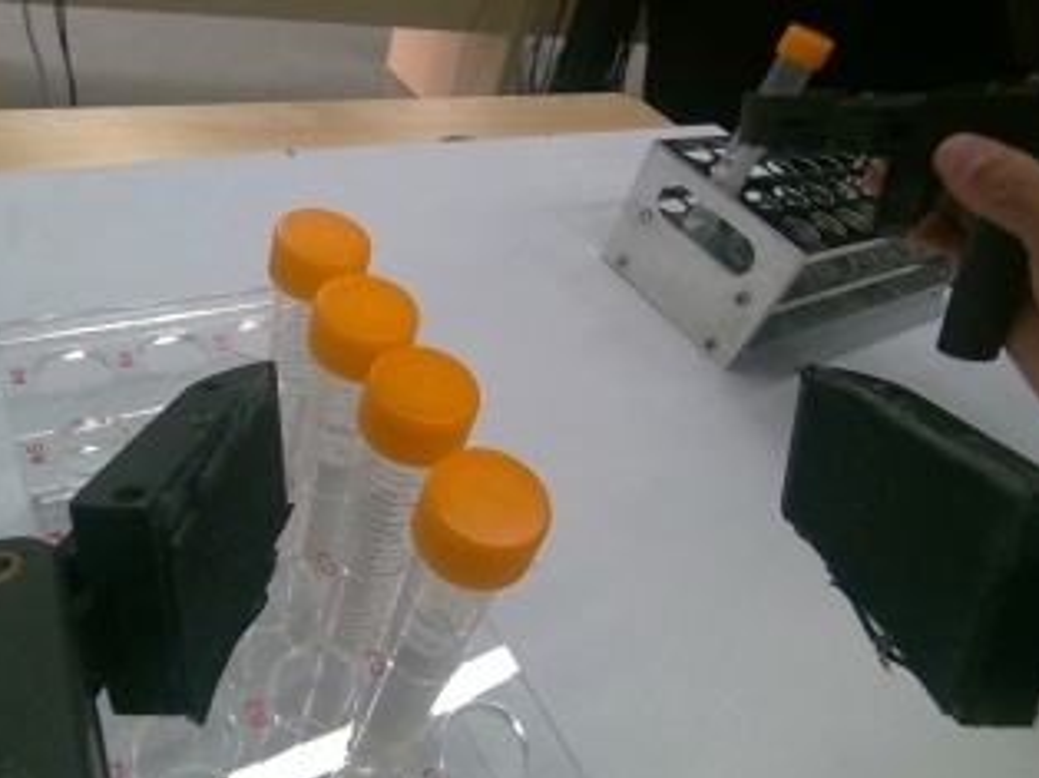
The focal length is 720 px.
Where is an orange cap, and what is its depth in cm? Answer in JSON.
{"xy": [481, 524], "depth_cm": 10.9}
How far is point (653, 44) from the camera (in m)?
1.445
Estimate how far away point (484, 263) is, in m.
0.383
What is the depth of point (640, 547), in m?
0.271
